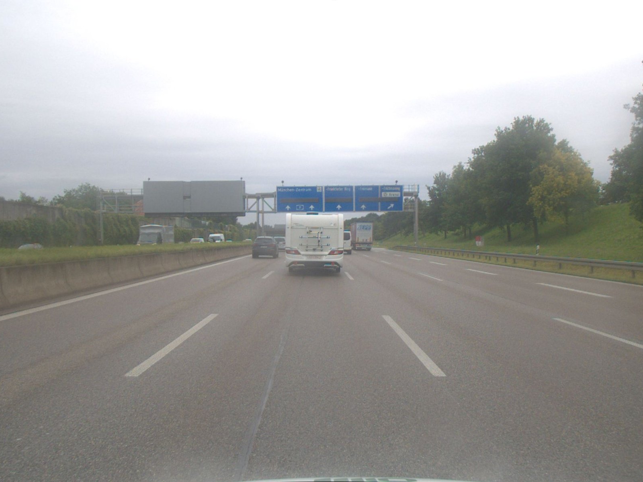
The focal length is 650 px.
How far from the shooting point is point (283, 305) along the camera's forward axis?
1507cm

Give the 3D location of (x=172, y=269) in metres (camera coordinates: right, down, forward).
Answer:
(-6.56, 1.20, 28.67)

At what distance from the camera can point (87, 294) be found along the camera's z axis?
17.4m

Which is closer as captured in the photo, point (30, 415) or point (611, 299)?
point (30, 415)

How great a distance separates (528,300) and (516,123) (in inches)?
2303

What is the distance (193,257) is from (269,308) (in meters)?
20.6

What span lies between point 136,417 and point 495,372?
4183mm

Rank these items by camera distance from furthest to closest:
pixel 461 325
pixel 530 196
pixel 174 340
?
pixel 530 196 > pixel 461 325 > pixel 174 340

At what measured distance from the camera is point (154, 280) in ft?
76.8

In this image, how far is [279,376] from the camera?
24.4 feet

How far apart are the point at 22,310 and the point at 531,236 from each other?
70.0m

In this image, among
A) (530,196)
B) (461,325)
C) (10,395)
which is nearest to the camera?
(10,395)

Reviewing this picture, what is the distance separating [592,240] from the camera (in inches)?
2253

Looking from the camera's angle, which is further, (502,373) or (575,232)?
(575,232)

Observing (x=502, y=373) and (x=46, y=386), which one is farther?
(x=502, y=373)

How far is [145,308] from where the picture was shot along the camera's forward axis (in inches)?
541

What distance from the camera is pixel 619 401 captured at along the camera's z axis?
629 cm

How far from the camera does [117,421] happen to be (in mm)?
5529

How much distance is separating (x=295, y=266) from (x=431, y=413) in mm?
20280

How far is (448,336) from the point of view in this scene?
10495mm

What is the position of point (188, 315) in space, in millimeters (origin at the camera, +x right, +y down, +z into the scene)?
(-2659, 1413, 13031)

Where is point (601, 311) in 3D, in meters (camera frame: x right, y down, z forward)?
(6.30, 1.52, 14.52)

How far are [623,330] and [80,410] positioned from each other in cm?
932
